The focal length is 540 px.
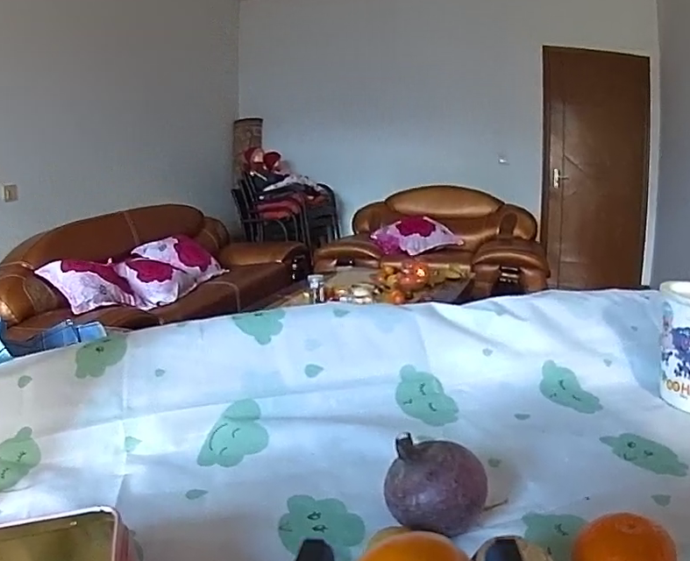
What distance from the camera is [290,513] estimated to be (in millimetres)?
269

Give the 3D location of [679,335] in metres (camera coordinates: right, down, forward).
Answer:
(0.261, 0.030, 0.364)

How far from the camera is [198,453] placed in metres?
0.34

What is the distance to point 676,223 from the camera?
3.46m

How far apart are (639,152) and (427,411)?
14.314ft

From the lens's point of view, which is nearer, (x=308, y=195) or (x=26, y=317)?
(x=26, y=317)

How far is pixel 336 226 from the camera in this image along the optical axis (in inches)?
179.06

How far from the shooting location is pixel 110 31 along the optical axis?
313.6 cm

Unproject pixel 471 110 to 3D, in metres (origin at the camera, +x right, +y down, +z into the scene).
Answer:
(0.978, -1.446, 4.202)

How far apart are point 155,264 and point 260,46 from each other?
2.81 meters

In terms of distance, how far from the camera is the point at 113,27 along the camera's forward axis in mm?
3164

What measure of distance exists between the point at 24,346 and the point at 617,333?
1458 millimetres

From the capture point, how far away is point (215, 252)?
3669 millimetres

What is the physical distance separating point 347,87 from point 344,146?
0.54m

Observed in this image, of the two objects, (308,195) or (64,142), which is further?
(308,195)

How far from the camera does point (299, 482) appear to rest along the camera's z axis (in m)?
0.30

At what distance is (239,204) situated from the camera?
441.5 cm

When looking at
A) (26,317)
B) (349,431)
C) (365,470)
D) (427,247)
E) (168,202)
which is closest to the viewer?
(365,470)

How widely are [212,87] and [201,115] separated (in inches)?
13.16

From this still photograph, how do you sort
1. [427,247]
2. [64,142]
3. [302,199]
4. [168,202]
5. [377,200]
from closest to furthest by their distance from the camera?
1. [64,142]
2. [427,247]
3. [168,202]
4. [302,199]
5. [377,200]

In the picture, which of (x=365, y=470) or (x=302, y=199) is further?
(x=302, y=199)

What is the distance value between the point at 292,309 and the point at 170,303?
2275 mm

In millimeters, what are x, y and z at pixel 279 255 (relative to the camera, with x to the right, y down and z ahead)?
(-442, -177, 3625)
